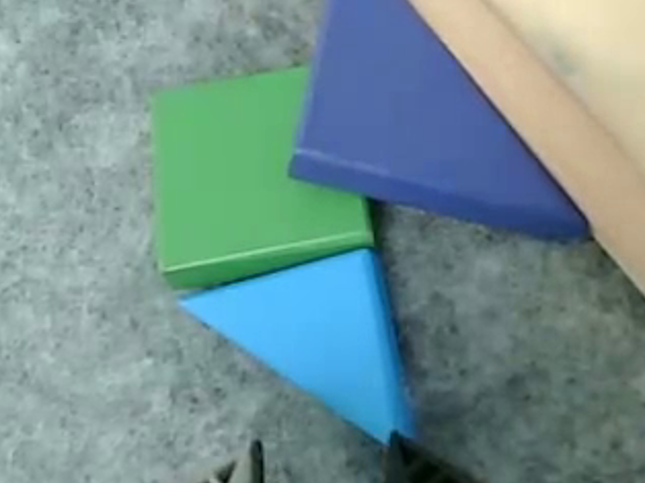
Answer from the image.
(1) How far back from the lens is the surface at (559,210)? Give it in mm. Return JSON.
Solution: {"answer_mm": 135}
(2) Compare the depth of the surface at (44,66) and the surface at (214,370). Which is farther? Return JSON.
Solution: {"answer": "surface at (44,66)"}
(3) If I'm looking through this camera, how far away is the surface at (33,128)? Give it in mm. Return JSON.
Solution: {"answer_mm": 177}
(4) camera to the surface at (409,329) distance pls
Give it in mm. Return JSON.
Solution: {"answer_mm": 142}
